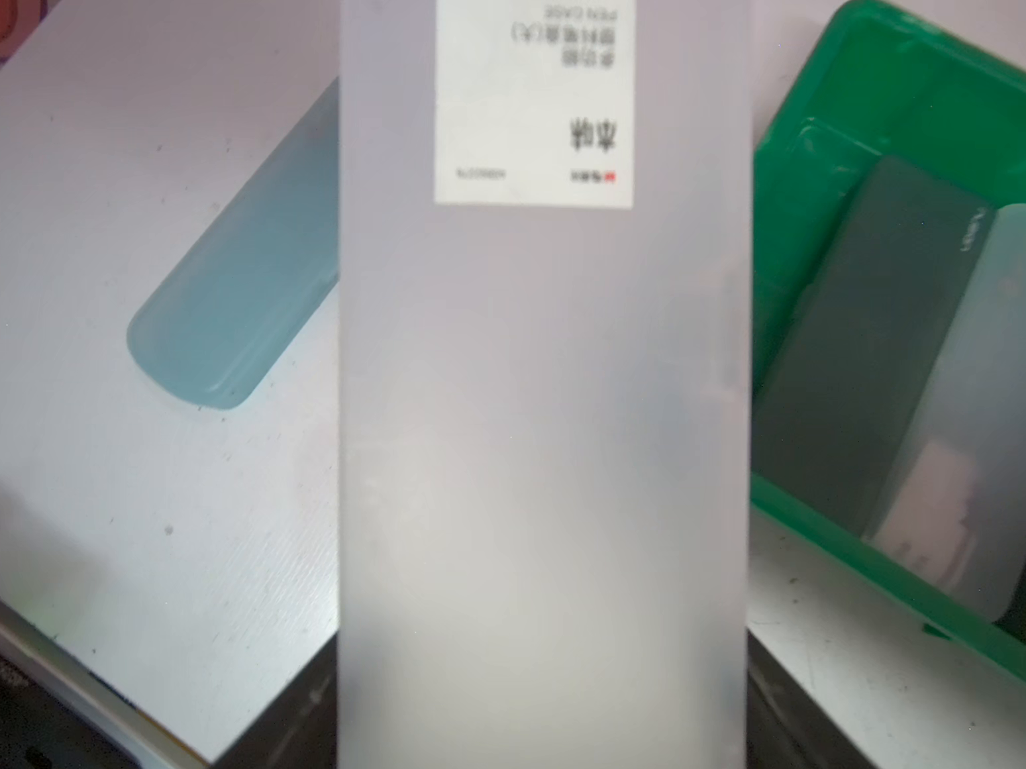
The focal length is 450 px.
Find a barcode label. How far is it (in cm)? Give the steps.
Location: (535, 64)
Edge pixels: (436, 101), (634, 104)
Size in pixels = sqrt((634 - 436)^2 + (104 - 101)^2) = 198 px
True size ≈ 3.4 cm
Depth = focal length * true size / size in pixels = 450 * 3.4 / 198 = 7.7 cm
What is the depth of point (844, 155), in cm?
28.2
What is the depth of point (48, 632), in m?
0.233
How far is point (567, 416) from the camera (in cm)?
7.7
